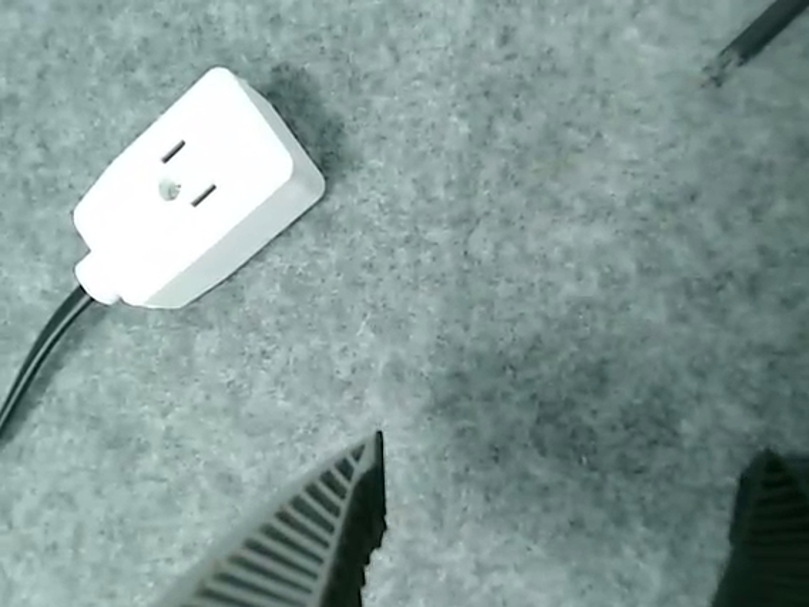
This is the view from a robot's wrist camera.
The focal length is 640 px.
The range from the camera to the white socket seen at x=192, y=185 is 11 centimetres.
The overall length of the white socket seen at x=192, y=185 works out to 5 centimetres.
